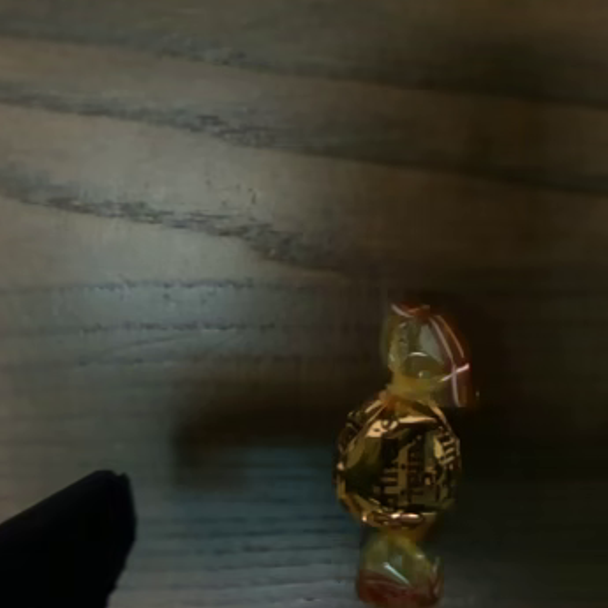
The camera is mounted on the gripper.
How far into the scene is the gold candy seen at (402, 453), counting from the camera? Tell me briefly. Looks like 10 centimetres.
